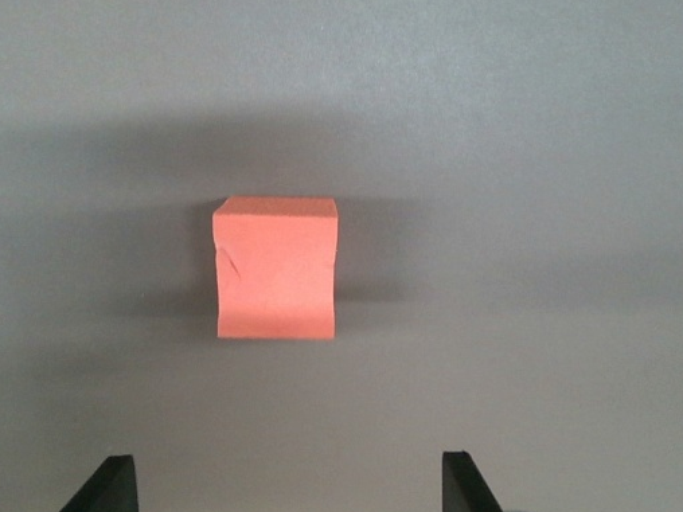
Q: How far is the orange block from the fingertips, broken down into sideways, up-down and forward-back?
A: You'd move 1.3 centimeters to the left, 5.0 centimeters up and 10.9 centimeters forward.
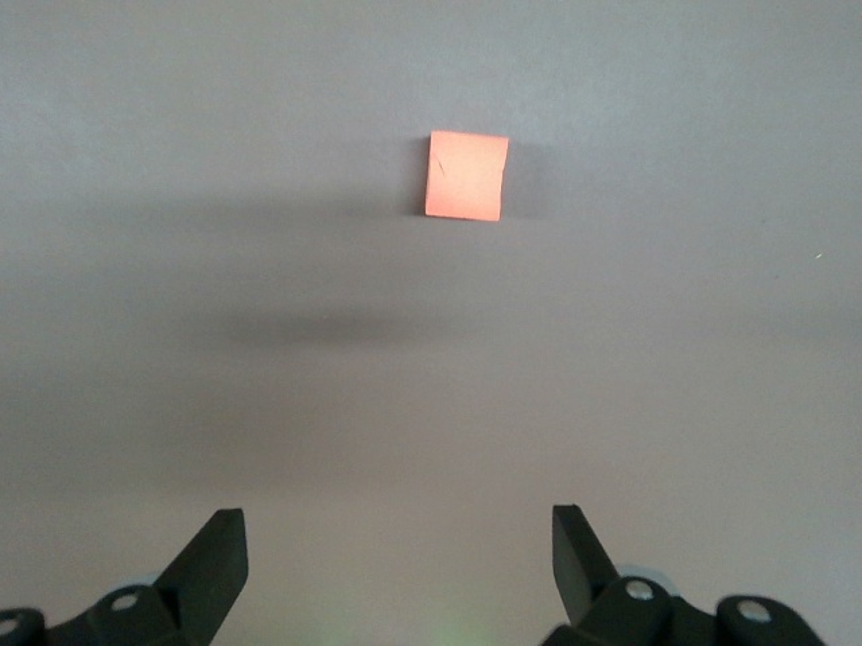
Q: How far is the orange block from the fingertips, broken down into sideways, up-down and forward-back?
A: You'd move 3.9 centimeters to the right, 14.8 centimeters up and 26.8 centimeters forward.
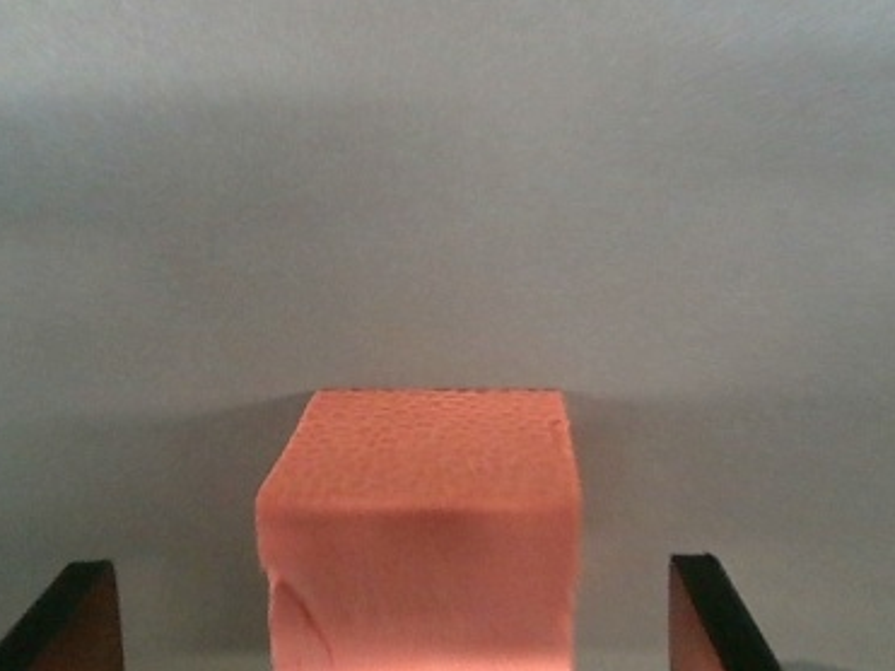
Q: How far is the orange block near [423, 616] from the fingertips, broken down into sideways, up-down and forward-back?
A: You'd move 0.5 centimeters to the right, 0.9 centimeters down and 0.1 centimeters forward.
